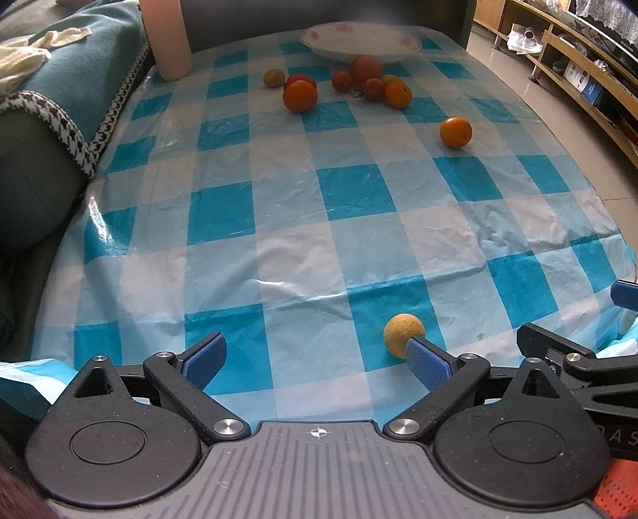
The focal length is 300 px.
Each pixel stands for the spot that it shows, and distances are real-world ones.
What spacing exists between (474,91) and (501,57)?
1.473 meters

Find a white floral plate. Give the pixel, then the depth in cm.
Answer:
(361, 41), 38.1 cm

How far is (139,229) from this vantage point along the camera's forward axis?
22.6 centimetres

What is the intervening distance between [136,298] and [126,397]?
156 millimetres

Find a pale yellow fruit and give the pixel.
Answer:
[403,333]

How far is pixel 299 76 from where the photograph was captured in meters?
0.290

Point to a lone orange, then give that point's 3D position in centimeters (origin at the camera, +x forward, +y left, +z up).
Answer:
(455, 132), at (24.9, -13.6, 13.6)

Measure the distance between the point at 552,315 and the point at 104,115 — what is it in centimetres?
51.7

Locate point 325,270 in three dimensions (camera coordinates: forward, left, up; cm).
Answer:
(20.8, -0.5, 0.0)

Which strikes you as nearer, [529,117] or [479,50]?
[529,117]

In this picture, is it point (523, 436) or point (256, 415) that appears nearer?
point (523, 436)

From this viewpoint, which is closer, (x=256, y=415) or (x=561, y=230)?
(x=256, y=415)

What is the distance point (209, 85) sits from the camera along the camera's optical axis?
0.342 metres

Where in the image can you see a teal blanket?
(67, 88)

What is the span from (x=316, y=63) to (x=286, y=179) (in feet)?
0.824

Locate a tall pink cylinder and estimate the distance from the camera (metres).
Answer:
(165, 36), 0.288 metres

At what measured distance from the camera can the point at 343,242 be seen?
0.713 feet

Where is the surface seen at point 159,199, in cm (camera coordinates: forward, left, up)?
(24.1, 14.6, 6.5)

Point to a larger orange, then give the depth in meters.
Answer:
[299,95], 0.273 meters

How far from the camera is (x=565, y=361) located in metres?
0.089

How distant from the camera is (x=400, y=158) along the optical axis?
25.8cm

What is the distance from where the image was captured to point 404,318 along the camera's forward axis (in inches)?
6.70

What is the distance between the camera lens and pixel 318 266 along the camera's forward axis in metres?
0.209
